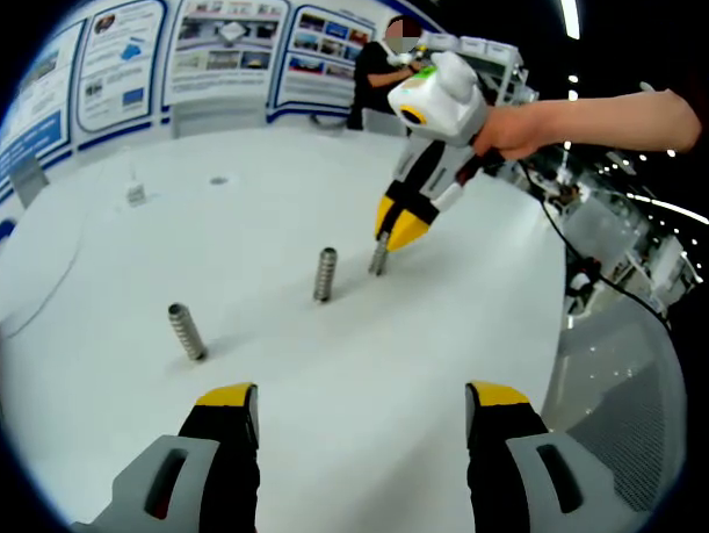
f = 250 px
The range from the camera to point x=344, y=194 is 0.450m.
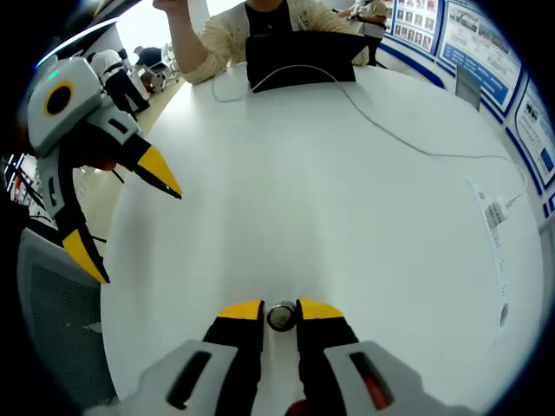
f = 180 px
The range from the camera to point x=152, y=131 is 0.268m.
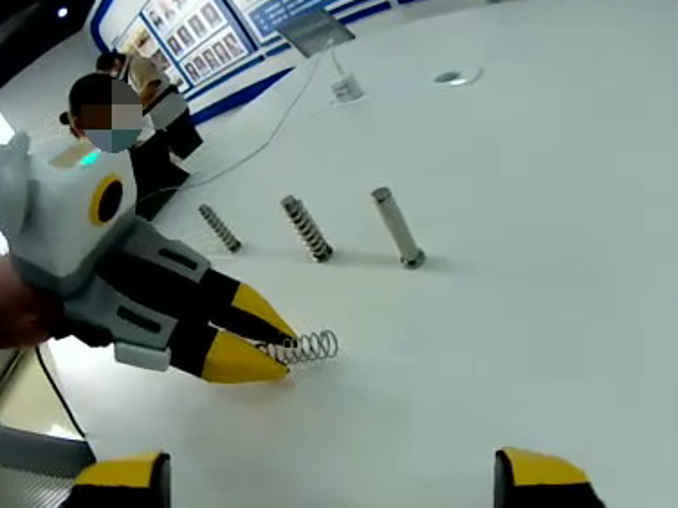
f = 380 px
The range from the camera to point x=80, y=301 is 0.164m.
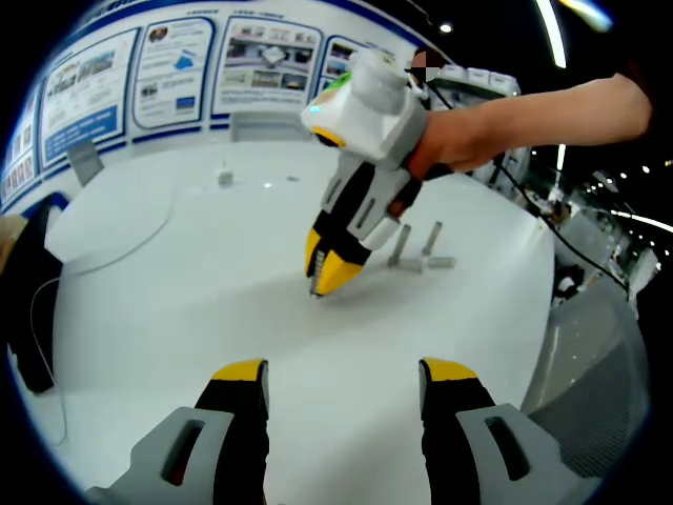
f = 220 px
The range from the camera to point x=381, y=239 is 0.173m.
